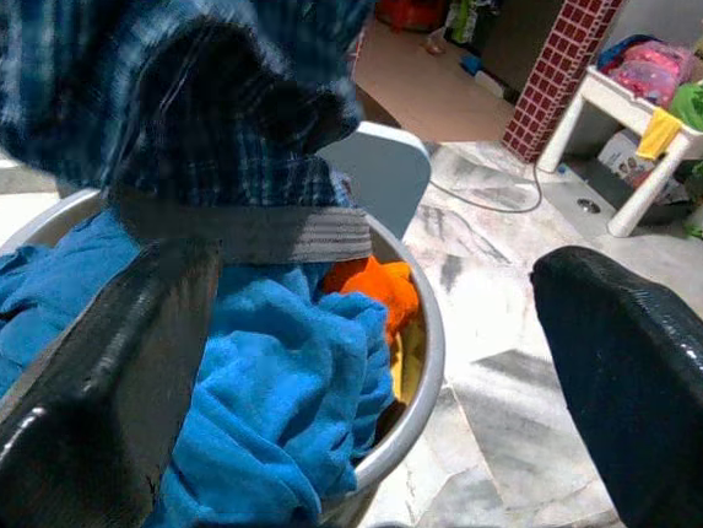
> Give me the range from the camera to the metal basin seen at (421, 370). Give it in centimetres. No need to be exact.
36 centimetres.
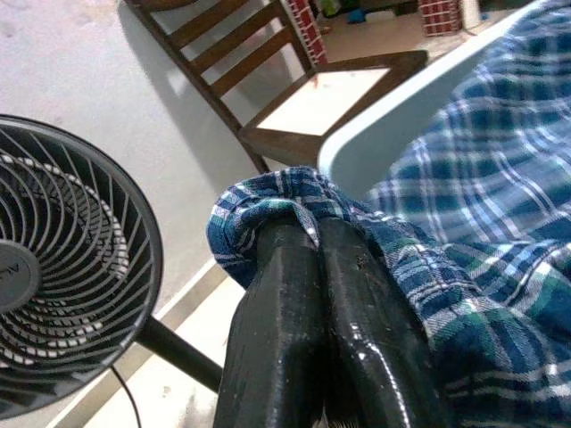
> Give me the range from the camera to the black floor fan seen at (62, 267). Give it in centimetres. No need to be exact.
34 centimetres.
